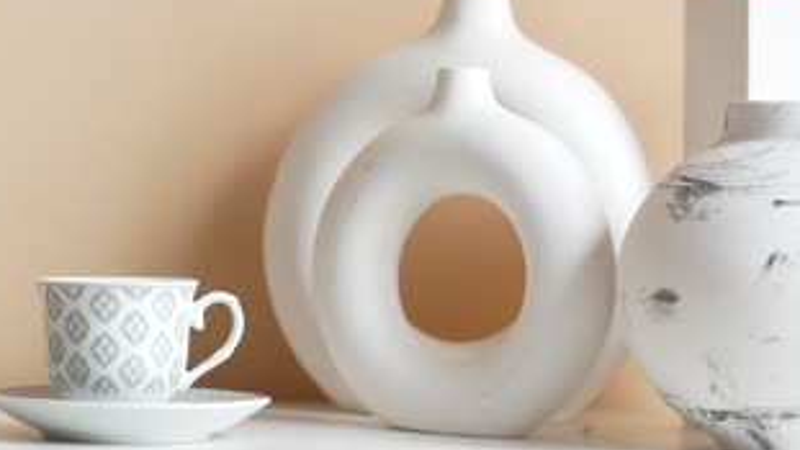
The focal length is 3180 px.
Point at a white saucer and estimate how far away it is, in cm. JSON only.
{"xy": [129, 417], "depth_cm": 158.0}
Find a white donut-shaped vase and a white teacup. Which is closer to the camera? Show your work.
White donut-shaped vase: pixel (400, 99), depth ≈ 180.9 cm
White teacup: pixel (127, 335), depth ≈ 161.0 cm
Comparison: 161.0 < 180.9
Answer: white teacup
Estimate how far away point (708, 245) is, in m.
1.58
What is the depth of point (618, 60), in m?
1.92
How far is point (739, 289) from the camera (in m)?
1.57
